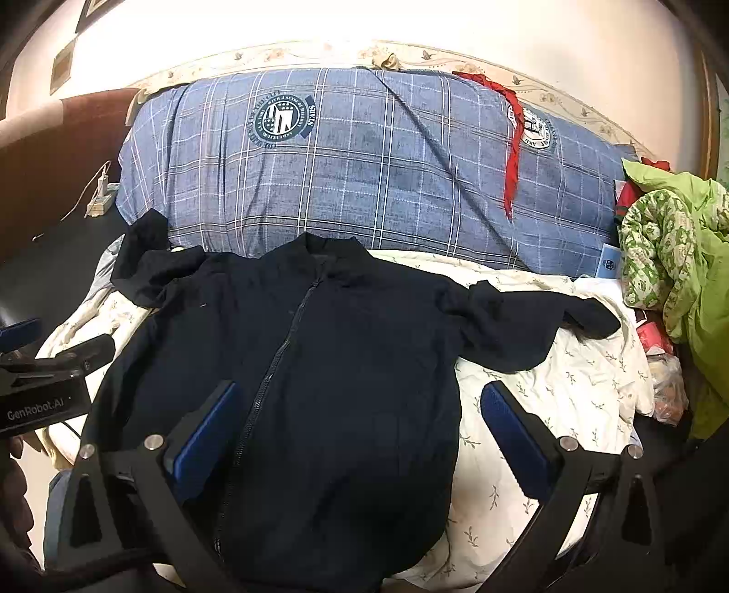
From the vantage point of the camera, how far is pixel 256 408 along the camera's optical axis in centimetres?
27.1

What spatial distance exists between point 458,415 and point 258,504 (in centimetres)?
21.0

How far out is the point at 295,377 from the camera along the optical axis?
308mm

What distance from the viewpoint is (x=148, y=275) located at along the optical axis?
0.39 m

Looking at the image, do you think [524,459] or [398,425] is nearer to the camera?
[524,459]

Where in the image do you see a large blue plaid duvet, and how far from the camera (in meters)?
(364, 168), 0.543 meters

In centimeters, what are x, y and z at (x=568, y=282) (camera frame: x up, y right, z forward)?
(3.2, 42.8, 47.8)

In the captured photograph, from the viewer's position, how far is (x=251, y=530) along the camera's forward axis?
169 millimetres

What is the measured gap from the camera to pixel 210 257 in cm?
49.6

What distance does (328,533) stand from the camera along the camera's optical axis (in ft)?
0.58

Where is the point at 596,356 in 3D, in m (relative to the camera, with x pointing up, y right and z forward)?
(-0.101, 0.402, 0.354)

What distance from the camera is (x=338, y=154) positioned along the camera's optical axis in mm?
535

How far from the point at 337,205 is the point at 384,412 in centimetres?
42.5

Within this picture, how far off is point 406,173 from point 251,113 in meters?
0.38

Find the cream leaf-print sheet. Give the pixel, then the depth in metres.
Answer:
(570, 379), 0.327 metres

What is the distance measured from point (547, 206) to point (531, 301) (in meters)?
0.32

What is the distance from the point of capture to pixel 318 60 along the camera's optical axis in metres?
0.59

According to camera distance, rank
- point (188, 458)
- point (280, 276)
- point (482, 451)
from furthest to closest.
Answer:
point (280, 276), point (482, 451), point (188, 458)

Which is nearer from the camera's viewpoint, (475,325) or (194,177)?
(475,325)

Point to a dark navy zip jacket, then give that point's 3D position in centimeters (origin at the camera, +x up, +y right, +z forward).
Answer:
(318, 366), at (-8.2, -5.4, 32.3)
